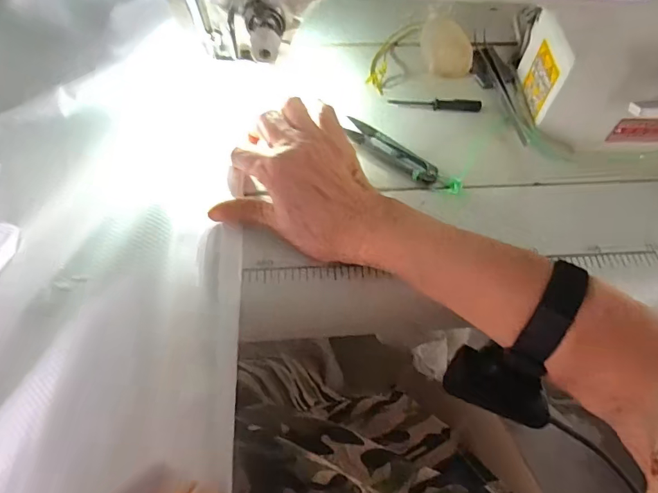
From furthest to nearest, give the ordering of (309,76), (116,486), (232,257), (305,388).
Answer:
1. (305,388)
2. (309,76)
3. (232,257)
4. (116,486)

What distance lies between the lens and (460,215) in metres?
0.35

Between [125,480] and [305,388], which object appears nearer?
[125,480]

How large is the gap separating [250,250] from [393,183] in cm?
12.4

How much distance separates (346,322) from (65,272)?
0.635 ft

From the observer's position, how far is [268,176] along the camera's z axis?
0.31 meters

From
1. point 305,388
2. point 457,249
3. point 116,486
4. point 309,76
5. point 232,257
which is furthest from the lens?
point 305,388

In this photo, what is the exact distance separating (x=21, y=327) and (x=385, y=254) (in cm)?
23.4

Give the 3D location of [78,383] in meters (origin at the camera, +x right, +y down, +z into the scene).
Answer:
(-0.138, 0.076, 0.260)

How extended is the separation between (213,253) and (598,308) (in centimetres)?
25.0

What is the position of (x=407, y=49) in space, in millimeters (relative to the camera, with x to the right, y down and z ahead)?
(77, -192, 437)

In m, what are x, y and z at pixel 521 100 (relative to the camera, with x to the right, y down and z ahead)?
(0.176, -0.133, 0.405)

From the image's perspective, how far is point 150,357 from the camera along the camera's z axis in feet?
0.90

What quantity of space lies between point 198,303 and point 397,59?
0.30 meters

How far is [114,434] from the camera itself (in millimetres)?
245

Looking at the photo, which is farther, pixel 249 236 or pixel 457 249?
pixel 249 236

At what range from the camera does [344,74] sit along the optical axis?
416 mm

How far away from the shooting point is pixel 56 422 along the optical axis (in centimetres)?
24.8

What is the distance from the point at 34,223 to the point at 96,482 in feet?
0.51

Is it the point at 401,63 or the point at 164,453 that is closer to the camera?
the point at 164,453

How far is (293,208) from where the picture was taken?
30.6 cm

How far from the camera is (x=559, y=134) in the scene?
37.7 centimetres

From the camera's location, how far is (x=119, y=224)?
342 mm
